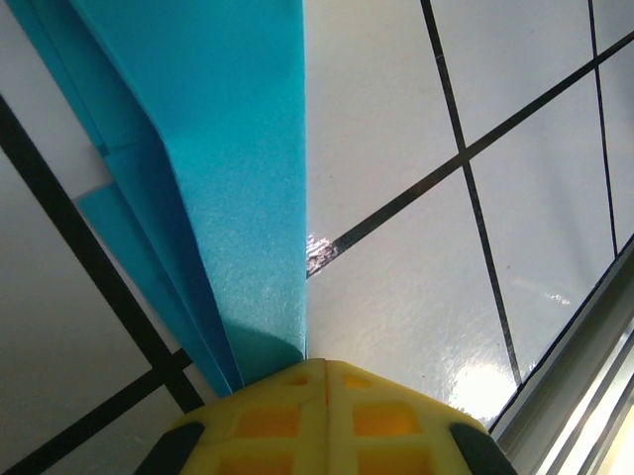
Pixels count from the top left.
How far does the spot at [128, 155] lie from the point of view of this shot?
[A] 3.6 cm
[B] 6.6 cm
[B]
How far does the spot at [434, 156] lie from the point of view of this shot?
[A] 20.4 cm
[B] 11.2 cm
[B]
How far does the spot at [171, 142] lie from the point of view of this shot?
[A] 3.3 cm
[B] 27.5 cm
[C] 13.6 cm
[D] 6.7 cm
[D]
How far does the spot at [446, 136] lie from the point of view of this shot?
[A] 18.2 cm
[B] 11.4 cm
[B]
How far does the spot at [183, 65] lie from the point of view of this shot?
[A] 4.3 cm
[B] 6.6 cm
[B]
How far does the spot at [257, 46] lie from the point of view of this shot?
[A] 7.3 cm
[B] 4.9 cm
[A]
